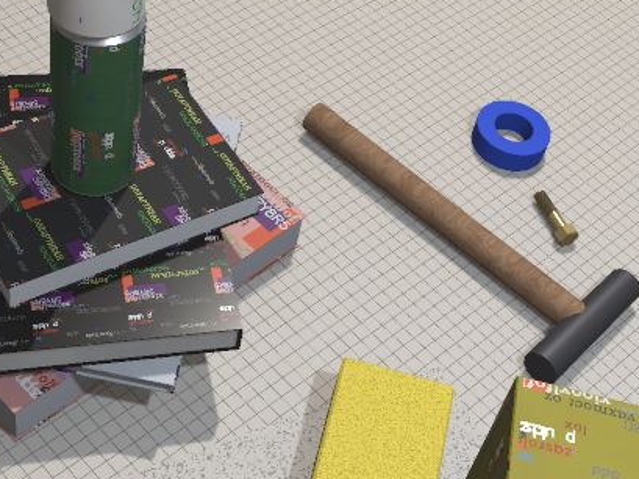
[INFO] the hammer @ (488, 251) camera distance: 36 inches.
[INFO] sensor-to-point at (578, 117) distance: 41 inches.
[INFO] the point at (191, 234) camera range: 32 inches.
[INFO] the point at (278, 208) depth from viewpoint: 35 inches.
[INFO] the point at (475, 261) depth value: 36 inches.
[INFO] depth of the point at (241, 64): 40 inches.
